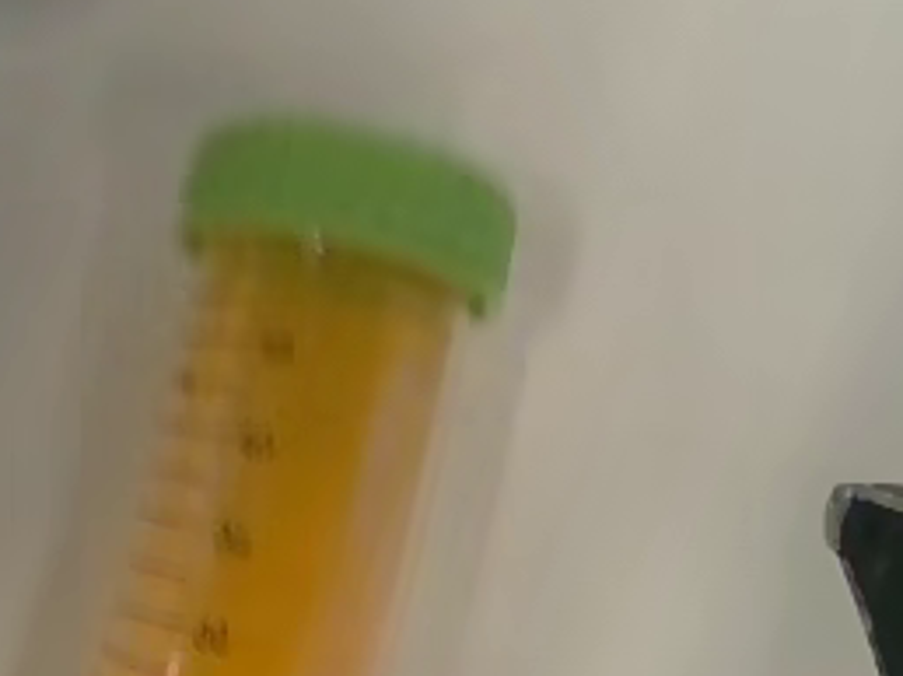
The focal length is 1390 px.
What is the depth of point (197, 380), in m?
0.15
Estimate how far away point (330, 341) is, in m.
0.15
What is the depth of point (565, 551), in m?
0.17
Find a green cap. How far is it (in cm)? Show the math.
Pixel: (316, 180)
Edges: (192, 165), (512, 243)
Size in the image = √((512 − 192)² + (243 − 165)²) = 329 px
Actual size ≈ 3.7 cm
Distance = focal length × actual size / size in the image = 1390 × 3.7 / 329 = 15.6 cm
